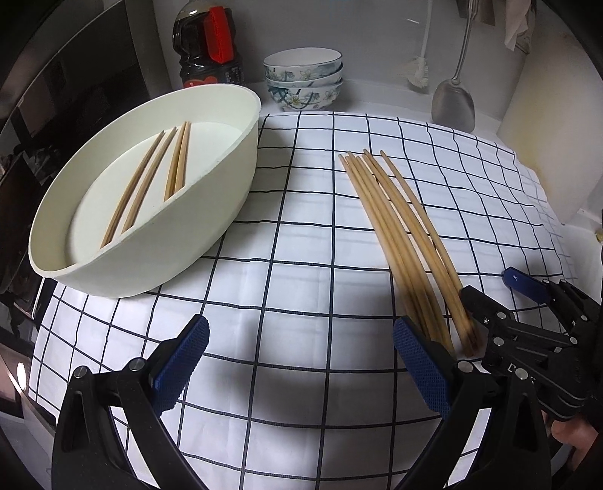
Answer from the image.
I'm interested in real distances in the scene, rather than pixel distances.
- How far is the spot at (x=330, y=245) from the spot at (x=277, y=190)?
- roughly 7.9 centimeters
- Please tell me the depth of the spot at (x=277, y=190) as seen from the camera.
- roughly 22.0 centimeters
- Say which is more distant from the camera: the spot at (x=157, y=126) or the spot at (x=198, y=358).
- the spot at (x=157, y=126)
